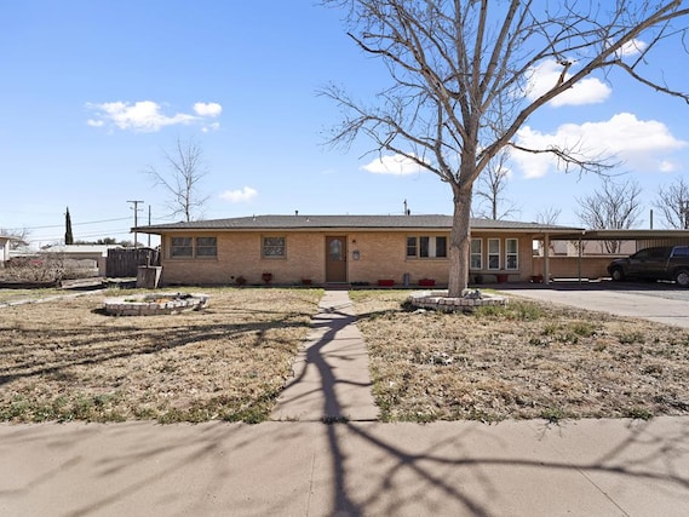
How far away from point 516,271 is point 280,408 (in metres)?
17.6

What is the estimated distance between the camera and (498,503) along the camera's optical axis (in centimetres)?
241

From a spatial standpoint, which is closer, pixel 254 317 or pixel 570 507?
pixel 570 507

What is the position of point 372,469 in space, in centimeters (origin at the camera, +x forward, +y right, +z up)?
(275, 18, -134)

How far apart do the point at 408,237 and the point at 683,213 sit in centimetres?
3861

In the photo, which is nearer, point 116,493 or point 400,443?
point 116,493

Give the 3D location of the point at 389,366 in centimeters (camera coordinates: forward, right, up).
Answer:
(503, 52, -126)

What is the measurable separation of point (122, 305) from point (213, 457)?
703cm

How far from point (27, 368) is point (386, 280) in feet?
45.8

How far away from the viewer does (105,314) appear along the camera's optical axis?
9.02 meters

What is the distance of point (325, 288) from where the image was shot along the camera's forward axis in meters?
16.3

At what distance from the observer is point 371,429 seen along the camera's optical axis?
11.0 feet

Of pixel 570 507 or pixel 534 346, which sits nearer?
pixel 570 507

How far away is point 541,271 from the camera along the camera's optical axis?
22649 millimetres

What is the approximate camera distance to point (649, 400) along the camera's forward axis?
13.0ft

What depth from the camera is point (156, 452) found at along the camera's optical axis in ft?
9.76

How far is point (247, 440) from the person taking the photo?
3.15 meters

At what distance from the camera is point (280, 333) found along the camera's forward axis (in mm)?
6936

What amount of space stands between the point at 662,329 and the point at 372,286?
1088cm

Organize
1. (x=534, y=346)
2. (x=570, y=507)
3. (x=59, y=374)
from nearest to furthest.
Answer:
(x=570, y=507)
(x=59, y=374)
(x=534, y=346)

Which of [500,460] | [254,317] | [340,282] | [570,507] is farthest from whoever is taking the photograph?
[340,282]

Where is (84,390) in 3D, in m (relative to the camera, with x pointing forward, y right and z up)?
(4.16, -2.53, -1.28)

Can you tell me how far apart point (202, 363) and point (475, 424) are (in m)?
3.16
